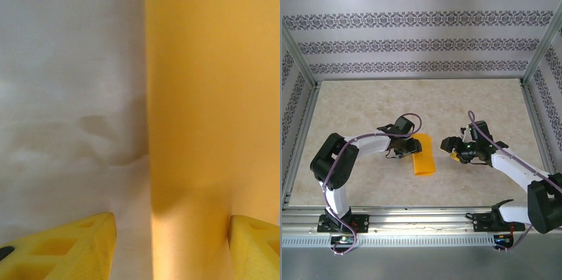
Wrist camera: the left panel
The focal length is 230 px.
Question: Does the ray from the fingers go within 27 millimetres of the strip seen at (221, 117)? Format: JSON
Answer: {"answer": false}

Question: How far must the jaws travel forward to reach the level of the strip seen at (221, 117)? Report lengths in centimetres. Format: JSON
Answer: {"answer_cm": 2.6}

